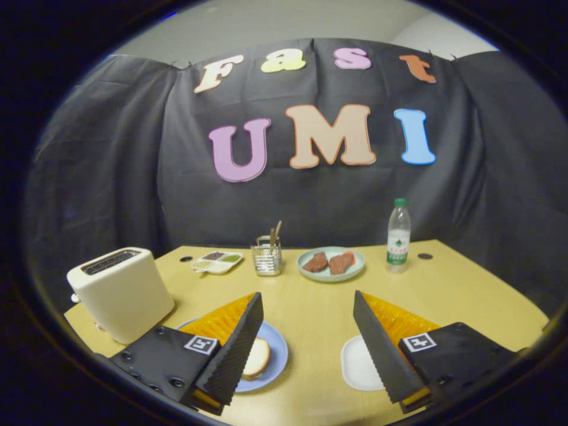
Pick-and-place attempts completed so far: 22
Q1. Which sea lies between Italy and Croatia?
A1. The Adriatic Sea

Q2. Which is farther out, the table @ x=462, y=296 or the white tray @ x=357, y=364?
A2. The table.

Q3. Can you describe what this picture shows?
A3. A two-jawed gripper reaches over a light wooden table set with a toaster, plates of food, a utensil holder and a bottle, in front of a dark curtain with colourful letters.

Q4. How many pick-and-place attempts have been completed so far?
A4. So far, 22 pick-and-place attempts have been completed.

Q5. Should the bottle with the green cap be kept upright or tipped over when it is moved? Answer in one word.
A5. Upright

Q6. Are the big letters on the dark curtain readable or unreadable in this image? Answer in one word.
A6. Readable

